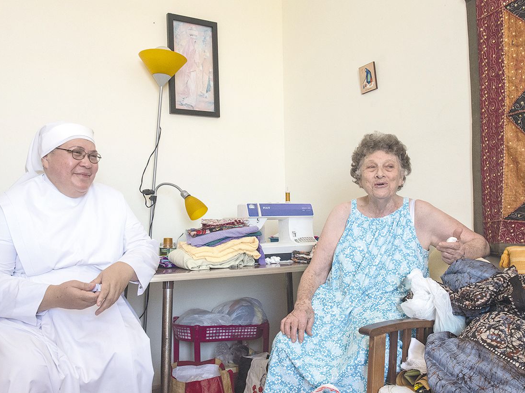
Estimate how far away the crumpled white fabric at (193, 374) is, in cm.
247.9
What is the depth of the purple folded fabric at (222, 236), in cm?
246.9
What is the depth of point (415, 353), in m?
1.66
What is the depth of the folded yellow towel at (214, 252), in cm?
240.8
